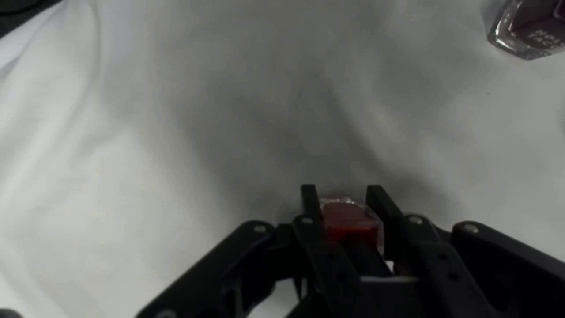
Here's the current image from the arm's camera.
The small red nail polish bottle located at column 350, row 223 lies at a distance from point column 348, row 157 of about 5.7 centimeters.
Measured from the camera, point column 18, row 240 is 18.9 centimeters away.
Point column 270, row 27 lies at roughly 17.1 centimeters from the camera.
